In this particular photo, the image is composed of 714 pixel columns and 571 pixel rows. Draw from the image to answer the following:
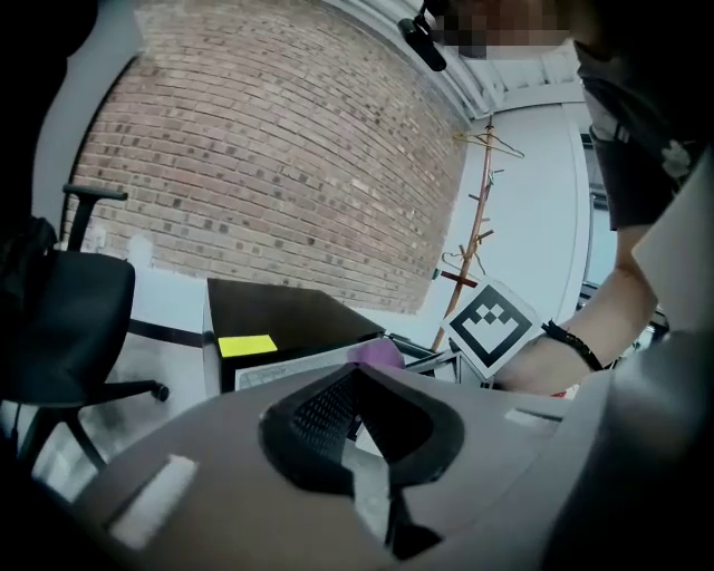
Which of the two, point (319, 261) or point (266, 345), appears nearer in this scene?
point (266, 345)

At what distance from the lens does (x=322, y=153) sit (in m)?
0.724

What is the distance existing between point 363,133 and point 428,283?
1281 mm

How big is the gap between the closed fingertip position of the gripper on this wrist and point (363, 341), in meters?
0.300

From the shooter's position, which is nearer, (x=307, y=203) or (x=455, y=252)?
(x=307, y=203)

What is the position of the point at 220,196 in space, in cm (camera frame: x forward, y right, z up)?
(56.5, -59.3, 37.9)

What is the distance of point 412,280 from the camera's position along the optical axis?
1339 millimetres

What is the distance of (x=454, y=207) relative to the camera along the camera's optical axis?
1386mm

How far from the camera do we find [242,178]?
23.18 inches

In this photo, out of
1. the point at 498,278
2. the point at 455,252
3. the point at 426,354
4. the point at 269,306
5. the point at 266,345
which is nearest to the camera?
the point at 266,345

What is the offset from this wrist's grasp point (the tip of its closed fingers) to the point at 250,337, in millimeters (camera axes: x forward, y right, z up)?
(116, -170, -29)

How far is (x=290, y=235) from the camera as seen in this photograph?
30.70 inches

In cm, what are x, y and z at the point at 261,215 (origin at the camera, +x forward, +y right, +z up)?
(68.4, -43.8, 31.3)

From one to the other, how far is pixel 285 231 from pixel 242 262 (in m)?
0.251

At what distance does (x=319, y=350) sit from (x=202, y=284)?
2.421 feet

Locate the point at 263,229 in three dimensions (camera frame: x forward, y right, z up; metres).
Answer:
(0.708, -0.434, 0.255)

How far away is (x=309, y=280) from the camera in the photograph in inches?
35.45

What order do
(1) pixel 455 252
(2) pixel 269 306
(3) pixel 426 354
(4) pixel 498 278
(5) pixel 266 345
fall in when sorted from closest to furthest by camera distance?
(5) pixel 266 345, (2) pixel 269 306, (3) pixel 426 354, (4) pixel 498 278, (1) pixel 455 252

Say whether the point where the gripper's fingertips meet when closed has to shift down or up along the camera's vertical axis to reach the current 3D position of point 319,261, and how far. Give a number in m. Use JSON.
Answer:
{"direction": "up", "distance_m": 0.175}

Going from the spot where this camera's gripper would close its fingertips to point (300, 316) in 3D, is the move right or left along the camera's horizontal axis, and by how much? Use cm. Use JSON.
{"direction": "left", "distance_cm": 13.7}

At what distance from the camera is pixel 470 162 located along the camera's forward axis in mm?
1270

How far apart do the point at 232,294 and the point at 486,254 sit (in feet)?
4.999

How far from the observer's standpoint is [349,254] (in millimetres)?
980

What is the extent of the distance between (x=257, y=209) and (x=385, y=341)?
779 millimetres

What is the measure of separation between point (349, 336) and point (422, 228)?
115.3cm

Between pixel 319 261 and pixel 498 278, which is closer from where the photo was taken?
pixel 319 261

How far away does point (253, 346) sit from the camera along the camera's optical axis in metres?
0.210
